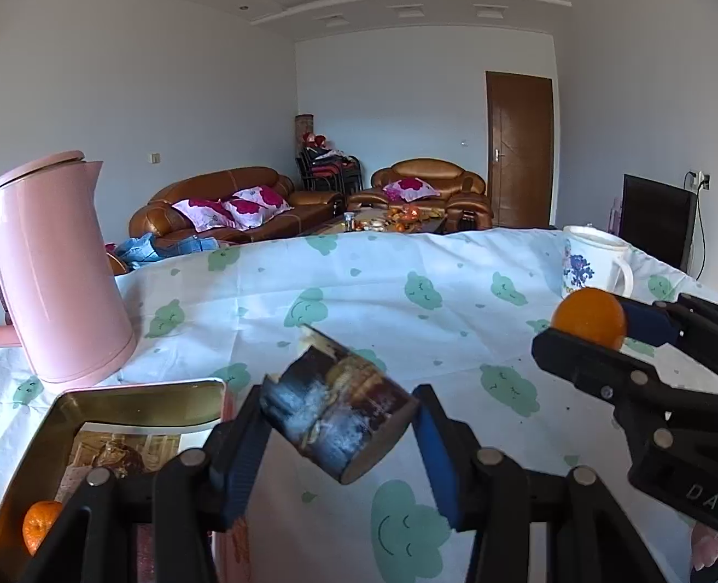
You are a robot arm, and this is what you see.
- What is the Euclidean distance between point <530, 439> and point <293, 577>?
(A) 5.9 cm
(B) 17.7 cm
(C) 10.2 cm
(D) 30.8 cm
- B
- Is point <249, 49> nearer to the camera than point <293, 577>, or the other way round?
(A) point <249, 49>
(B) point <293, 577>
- B
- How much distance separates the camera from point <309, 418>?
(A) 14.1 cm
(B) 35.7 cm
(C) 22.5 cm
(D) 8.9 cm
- D
